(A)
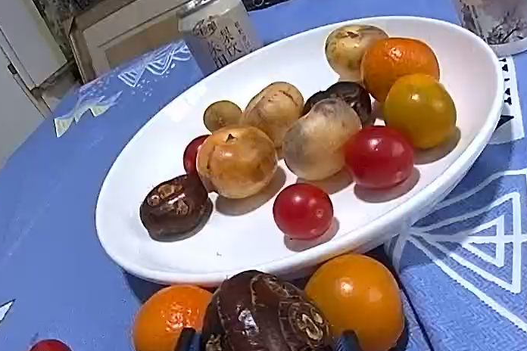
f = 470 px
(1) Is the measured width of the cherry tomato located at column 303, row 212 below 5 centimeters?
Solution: yes
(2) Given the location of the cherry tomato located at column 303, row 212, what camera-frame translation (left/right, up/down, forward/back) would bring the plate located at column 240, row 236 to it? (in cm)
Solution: right 3.1 centimeters / up 1.2 centimeters / back 4.0 centimeters
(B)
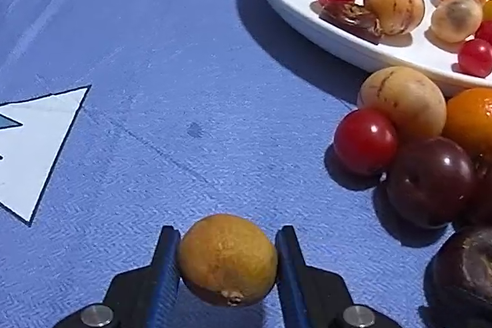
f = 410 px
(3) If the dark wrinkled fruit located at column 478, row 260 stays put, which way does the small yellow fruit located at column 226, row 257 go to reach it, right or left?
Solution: right
